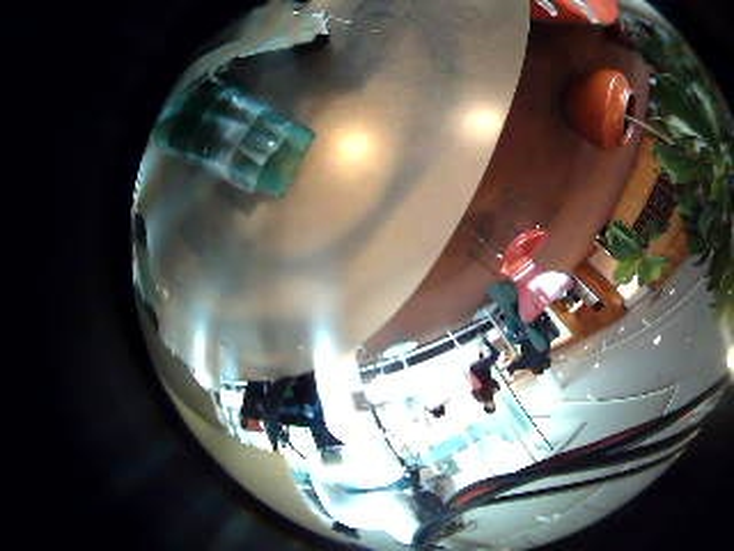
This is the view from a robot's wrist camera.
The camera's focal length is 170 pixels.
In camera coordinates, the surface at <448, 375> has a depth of 284.7 centimeters.
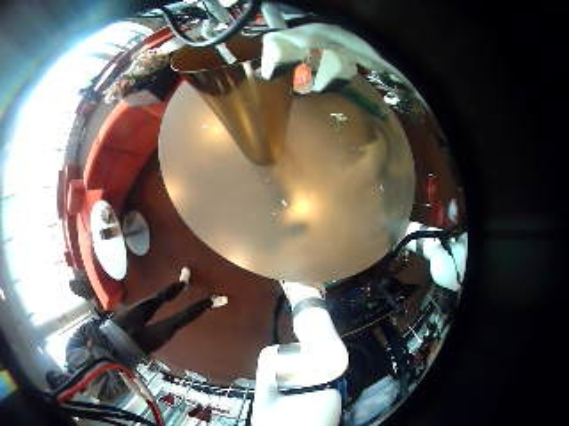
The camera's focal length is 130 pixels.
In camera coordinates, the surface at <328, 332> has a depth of 17.9 centimeters.
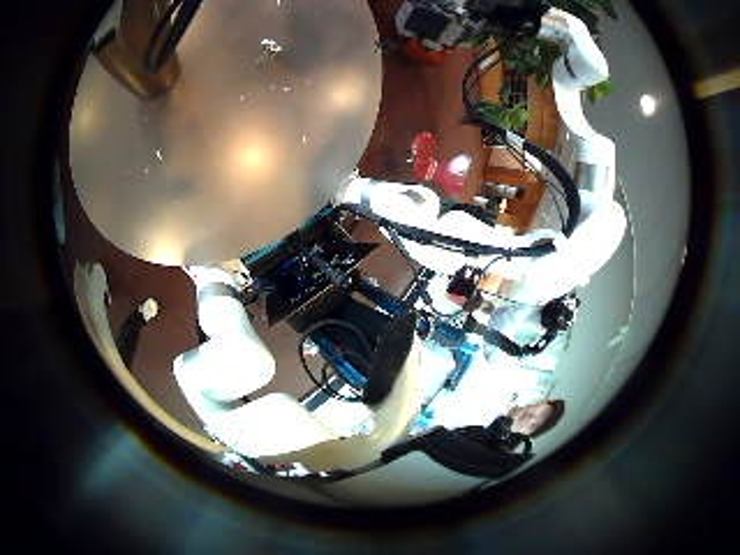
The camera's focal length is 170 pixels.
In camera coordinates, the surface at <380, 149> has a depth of 172.2 centimeters.
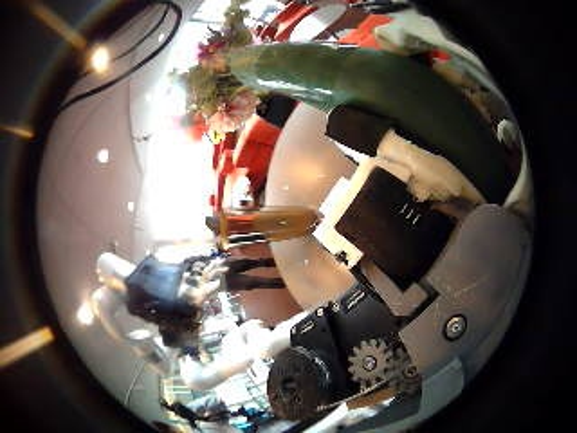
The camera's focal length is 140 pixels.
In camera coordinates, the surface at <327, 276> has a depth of 39.6 centimeters.
